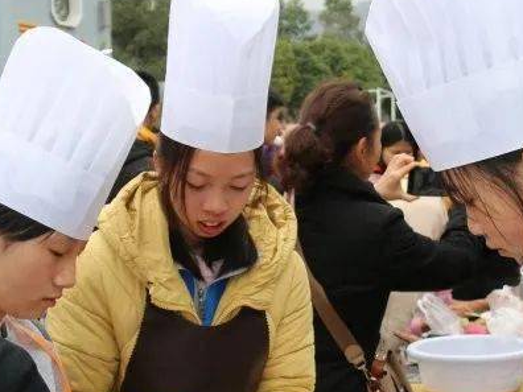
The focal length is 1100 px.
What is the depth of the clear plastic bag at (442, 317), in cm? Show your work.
Edge pixels: (416, 320), (462, 320)
Physical span: about 20.7 cm
Span in pixels = 462 - 416 = 46 px
Distance = focal length * physical span / span in pixels = 1100 * 20.7 / 46 = 495.0 cm
